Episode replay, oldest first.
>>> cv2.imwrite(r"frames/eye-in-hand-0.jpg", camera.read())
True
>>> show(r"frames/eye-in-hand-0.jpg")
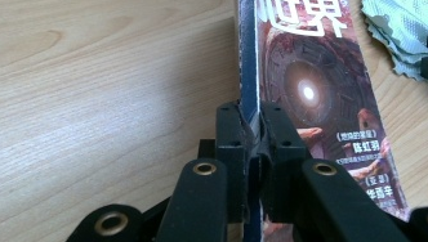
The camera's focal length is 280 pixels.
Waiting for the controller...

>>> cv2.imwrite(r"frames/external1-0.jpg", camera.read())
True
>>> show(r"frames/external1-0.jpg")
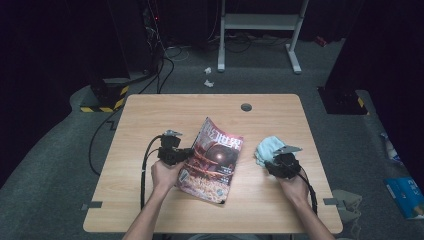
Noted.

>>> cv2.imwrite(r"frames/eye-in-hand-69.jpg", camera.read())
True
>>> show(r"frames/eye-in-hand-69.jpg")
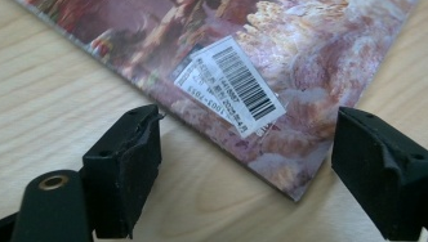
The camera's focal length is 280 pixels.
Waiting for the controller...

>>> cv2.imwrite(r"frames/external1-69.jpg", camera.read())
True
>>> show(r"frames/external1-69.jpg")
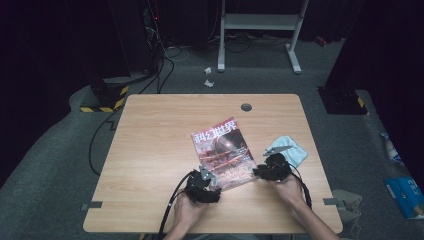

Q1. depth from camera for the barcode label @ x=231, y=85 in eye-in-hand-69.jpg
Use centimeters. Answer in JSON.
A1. {"result_cm": 10.9}

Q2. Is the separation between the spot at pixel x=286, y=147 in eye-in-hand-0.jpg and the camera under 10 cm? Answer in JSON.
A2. {"result": true}

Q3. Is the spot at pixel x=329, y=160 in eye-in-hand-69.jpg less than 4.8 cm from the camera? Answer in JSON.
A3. {"result": false}

